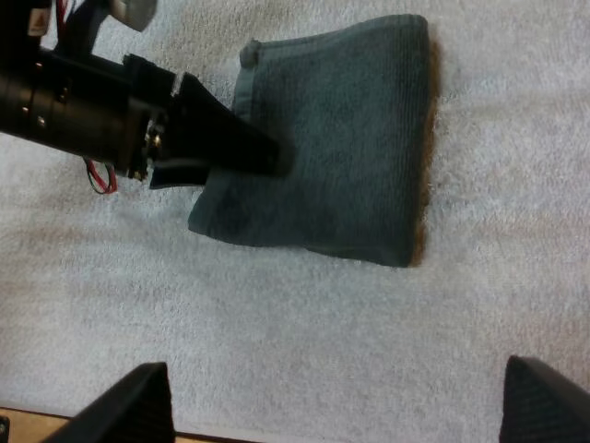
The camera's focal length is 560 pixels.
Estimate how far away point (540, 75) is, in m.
0.32
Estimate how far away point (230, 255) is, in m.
0.42
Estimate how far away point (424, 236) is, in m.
0.34
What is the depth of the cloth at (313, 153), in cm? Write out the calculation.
True size ~ 15.2 cm
Endpoints: (300, 246), (330, 33)
Size in the image = sqrt((330 - 300)**2 + (246 - 33)**2) = 215 px
Distance from the camera = focal length * true size / size in the image = 560 * 15.2 / 215 = 39.6 cm
